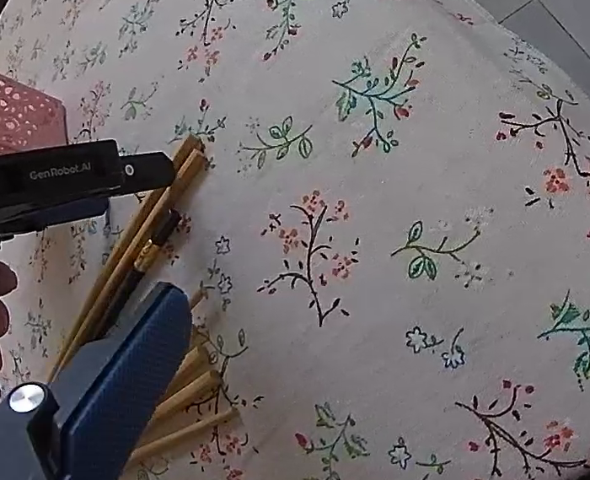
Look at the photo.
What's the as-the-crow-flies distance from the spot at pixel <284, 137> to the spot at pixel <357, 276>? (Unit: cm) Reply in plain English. The 3D distance between the spot at pixel <284, 137> and the spot at pixel <357, 276> comes to 7.7 cm.
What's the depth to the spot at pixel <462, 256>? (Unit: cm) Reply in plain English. The depth of the spot at pixel <462, 256> is 18.4 cm.
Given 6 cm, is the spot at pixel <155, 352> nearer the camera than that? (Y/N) N.
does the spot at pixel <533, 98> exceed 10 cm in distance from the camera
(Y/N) Y.
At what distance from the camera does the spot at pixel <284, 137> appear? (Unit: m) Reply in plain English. The z-distance from the camera to the spot at pixel <284, 137> is 0.242 m.
